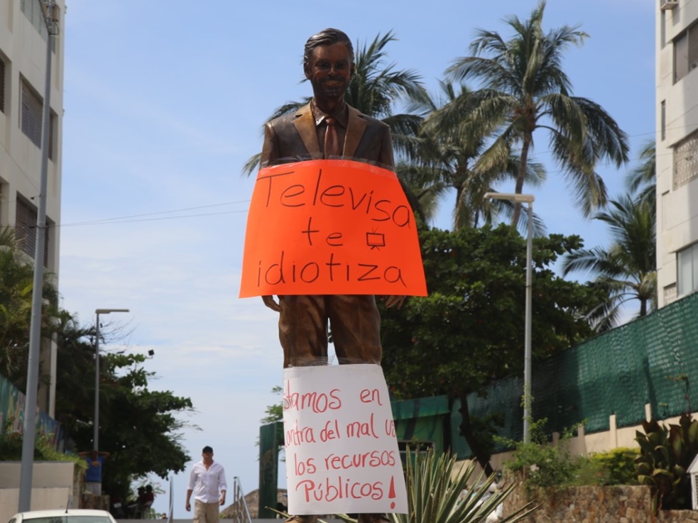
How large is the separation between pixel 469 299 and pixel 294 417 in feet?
96.8

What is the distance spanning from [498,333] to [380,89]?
11.2 meters

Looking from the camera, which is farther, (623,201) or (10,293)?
(623,201)

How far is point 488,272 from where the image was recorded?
118ft

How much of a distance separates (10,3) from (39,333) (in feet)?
55.5

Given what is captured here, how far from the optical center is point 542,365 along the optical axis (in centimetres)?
3409

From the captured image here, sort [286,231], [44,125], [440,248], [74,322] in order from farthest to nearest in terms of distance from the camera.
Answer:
[74,322] > [440,248] > [44,125] > [286,231]

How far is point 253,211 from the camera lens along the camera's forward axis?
678 cm

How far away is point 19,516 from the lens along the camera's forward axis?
1632 centimetres

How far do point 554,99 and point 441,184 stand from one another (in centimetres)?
595

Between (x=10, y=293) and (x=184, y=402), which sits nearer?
(x=10, y=293)

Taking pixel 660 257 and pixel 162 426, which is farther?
pixel 162 426

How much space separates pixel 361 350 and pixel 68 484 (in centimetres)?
1944

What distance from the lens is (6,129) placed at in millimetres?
37199

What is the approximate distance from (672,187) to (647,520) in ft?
54.4

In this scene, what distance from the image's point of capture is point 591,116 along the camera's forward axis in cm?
4273

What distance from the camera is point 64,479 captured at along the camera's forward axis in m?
25.1

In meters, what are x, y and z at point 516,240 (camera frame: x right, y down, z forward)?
(4.62, -0.59, 37.23)

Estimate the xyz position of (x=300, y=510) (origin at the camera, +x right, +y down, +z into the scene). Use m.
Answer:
(-0.23, 1.18, 6.40)

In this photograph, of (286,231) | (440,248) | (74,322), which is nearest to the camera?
(286,231)

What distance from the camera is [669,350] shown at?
77.1 feet

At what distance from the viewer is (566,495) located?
22.6 meters

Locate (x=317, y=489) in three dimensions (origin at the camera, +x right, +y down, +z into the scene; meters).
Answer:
(-0.15, 1.08, 6.43)
